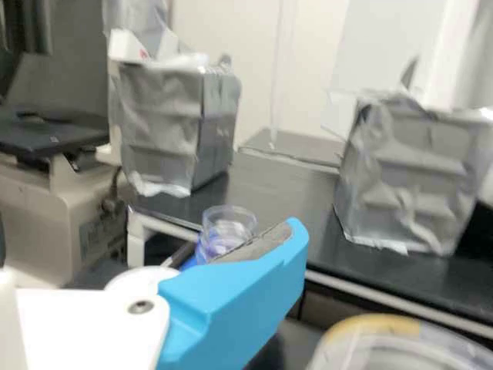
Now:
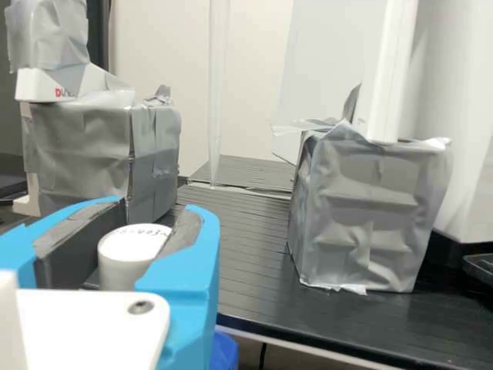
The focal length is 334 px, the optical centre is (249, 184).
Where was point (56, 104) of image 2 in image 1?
[141, 64]
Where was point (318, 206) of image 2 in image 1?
[368, 168]
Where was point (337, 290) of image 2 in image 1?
[380, 248]
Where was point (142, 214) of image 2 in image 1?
[204, 170]
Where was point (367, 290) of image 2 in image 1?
[409, 251]
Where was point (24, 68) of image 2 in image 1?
[117, 30]
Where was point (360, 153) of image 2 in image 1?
[414, 119]
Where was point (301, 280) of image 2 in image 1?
[346, 237]
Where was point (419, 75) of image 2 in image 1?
[480, 50]
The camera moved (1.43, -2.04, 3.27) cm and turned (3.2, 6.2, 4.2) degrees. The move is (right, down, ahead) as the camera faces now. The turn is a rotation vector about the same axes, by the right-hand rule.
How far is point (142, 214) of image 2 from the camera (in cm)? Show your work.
Match in image 1: (204, 170)
Lens distortion: small
With the camera's turn undone = (204, 170) rotated by (-3.2, -6.2, -4.2) degrees = (166, 193)
Shift in x = 166 - 142 = 24 px
Pixels from centre = 166 - 249 = -83 px
Depth = (focal length * move right - pixels from centre * move ahead) / shift = (334 * 1.43 - (-83) * 3.27) / 24 = (477.62 - (-271.41)) / 24 = 749.03 / 24 = 31.2 cm
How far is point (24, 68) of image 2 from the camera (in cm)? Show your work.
Match in image 1: (117, 30)
Lens distortion: small
With the camera's turn undone = (117, 30) rotated by (-3.2, -6.2, -4.2) degrees = (66, 56)
Shift in x = 66 - 24 = 42 px
Pixels from centre = 66 - 249 = -183 px
Depth = (focal length * move right - pixels from centre * move ahead) / shift = (334 * 1.43 - (-183) * 3.27) / 42 = (477.62 - (-598.41)) / 42 = 1076.03 / 42 = 25.6 cm
